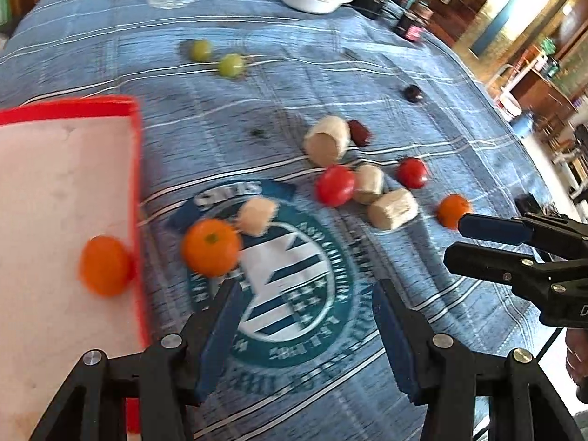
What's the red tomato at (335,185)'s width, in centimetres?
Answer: About 3.1 cm
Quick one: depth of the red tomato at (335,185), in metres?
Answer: About 0.217 m
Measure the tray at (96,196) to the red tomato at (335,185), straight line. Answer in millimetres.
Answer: About 179 mm
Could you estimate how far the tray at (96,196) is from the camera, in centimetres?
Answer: About 16.4 cm
